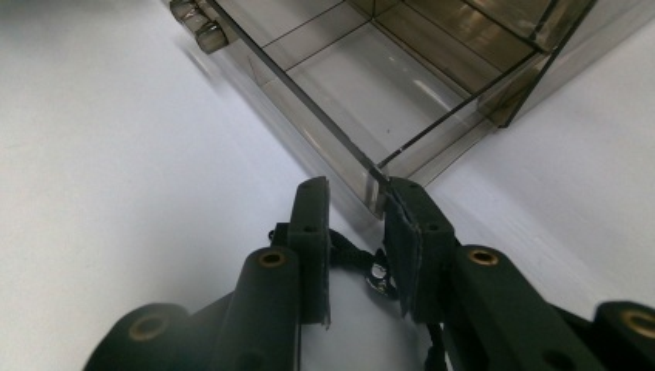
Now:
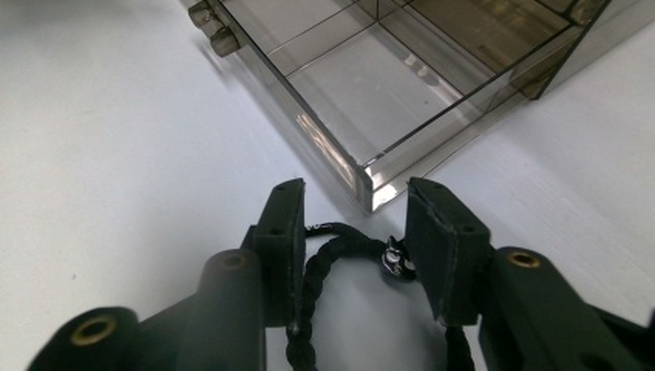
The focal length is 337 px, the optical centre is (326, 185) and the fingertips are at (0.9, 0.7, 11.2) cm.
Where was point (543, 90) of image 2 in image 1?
[512, 116]
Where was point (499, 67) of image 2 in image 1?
[475, 87]
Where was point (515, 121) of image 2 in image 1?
[482, 152]
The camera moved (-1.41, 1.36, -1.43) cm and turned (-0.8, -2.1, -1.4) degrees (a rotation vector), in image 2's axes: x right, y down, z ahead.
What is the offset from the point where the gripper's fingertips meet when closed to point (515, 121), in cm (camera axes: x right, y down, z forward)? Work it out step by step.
In image 1: (482, 152)
Lens distortion: small
With the camera's turn undone = (482, 152) rotated by (0.8, 2.1, 1.4) degrees = (498, 151)
Disparity in y = 151 - 121 = 30 px
Pixels from centre = 151 - 185 = -34 px
Depth = (focal length * move down - pixels from centre * move ahead) / disparity = (337 * 1.36 - (-34) * (-1.43)) / 30 = (458.32 - 48.62) / 30 = 409.7 / 30 = 13.7 cm
Right of the camera = (x - centre x) * depth / focal length = (515 - 326) * 13.7 / 337 = 7.7 cm
Down from the camera = (y - centre y) * depth / focal length = (121 - 185) * 13.7 / 337 = -2.6 cm
From the fingertips = (right, down, depth) - fingertips = (7.7, -2.6, 13.7) - (0.9, 0.7, 11.2) = (6.8, -3.3, 2.5) cm
Would closing now pinch that exact spot? no
